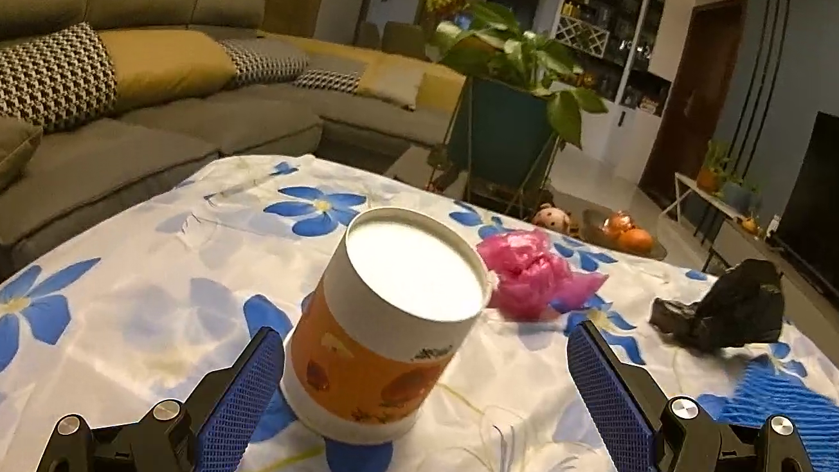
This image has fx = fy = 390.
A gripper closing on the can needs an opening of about 5.3cm.
